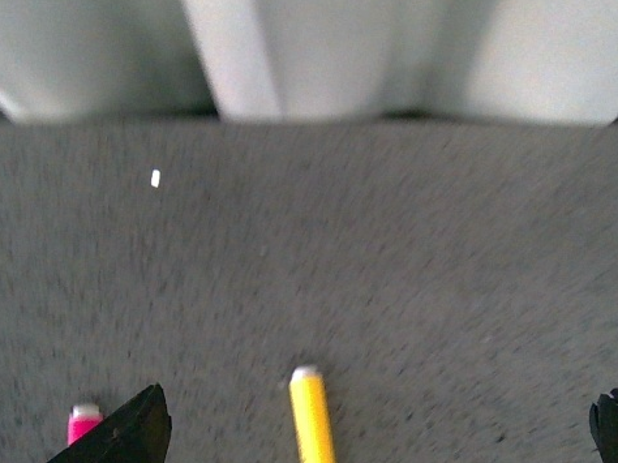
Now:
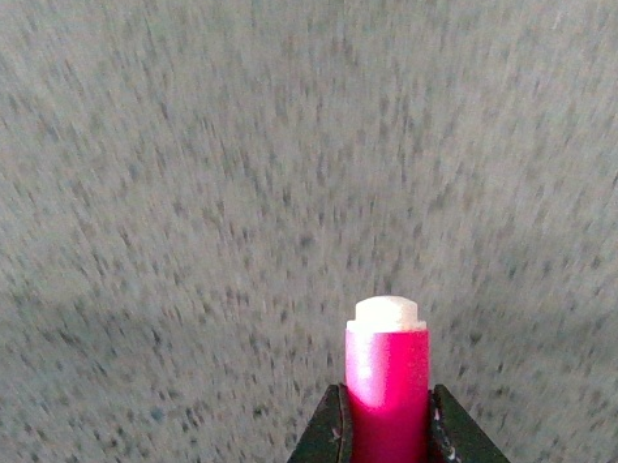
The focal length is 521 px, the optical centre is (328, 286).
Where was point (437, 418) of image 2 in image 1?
on the gripper
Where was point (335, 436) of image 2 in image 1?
on the gripper
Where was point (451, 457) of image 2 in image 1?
on the gripper
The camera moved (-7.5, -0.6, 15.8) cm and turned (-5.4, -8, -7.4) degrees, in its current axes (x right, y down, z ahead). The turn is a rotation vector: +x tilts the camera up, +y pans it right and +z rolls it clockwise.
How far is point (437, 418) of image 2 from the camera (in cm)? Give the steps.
Same point in image 1: it moves with the camera, so can't triangulate
Estimated depth ≈ 8.7 cm
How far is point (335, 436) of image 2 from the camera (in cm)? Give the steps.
Same point in image 1: it moves with the camera, so can't triangulate
Estimated depth ≈ 8.2 cm
